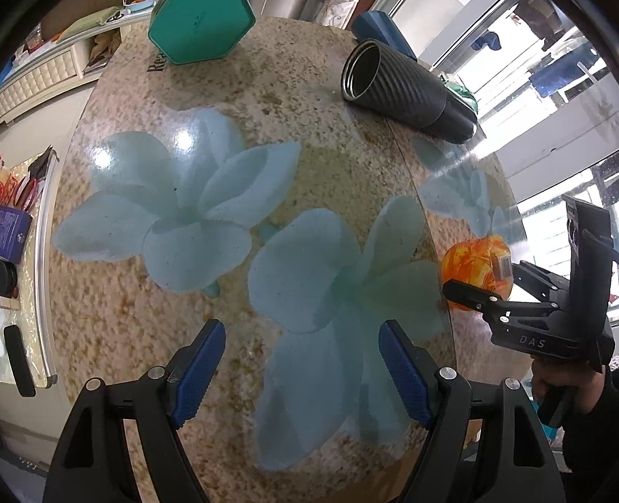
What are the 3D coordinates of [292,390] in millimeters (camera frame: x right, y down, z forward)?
(-11, 90, 141)

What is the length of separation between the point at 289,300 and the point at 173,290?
0.245ft

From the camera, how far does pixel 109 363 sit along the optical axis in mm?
104

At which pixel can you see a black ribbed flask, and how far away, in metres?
[407,92], 0.187 metres

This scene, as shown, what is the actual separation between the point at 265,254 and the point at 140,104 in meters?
0.184

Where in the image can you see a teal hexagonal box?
(199, 24)

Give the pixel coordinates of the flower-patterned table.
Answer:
(270, 112)

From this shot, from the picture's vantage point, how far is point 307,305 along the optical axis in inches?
6.29

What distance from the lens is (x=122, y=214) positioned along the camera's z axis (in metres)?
0.131

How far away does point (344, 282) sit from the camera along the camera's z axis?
173mm

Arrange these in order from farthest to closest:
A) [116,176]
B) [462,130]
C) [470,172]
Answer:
[470,172]
[462,130]
[116,176]

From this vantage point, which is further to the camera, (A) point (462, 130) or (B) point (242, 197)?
(A) point (462, 130)

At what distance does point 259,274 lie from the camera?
0.506 ft

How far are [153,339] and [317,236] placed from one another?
131mm

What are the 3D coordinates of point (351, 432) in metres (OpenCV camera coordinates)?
(0.032, 0.134, 0.145)

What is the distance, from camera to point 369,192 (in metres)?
0.204

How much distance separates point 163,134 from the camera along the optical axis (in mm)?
154

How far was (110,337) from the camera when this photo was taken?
109mm

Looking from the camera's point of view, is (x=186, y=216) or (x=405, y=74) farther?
(x=405, y=74)

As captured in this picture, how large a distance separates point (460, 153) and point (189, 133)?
1.157 feet
